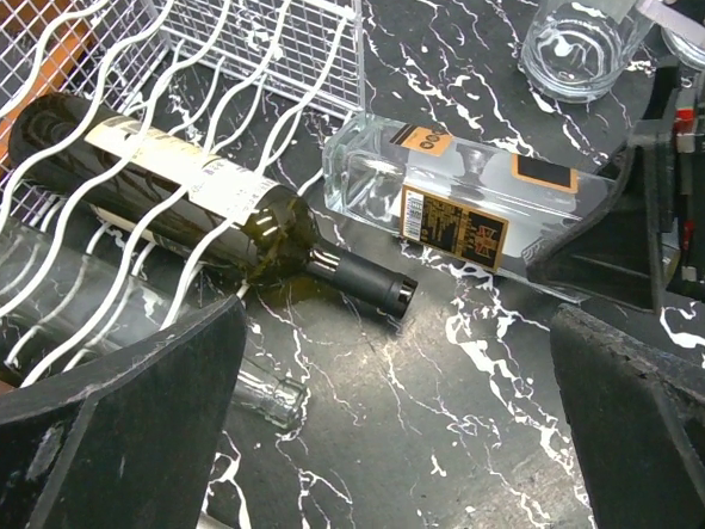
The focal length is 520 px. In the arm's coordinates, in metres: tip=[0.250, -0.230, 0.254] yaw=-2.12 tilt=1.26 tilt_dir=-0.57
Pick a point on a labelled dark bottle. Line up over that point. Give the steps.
Labelled dark bottle: pixel (272, 245)
Spot straight below the gripper: (376, 397)
Offset right in the picture ≈ -0.071 m
Offset up in the picture ≈ 0.091 m
Picture right, in the arm's axes = (cos(yaw), sin(yaw)) = (cos(-2.12), sin(-2.12)) = (-0.522, -0.853)
Picture up, in the arm's axes = (-sin(yaw), cos(yaw)) = (0.853, -0.522)
Move = offset right × picture right + offset up × picture up = -0.071 × (-0.522, -0.853) + 0.091 × (0.853, -0.522) = (0.115, 0.013) m
Target = tip + move = (0.250, -0.230) + (0.115, 0.013) = (0.365, -0.217) m
Length of the move = √(0.115² + 0.013²) = 0.116 m
Lined up before the move (within 0.02 m)? 0.116 ≥ 0.02, so no
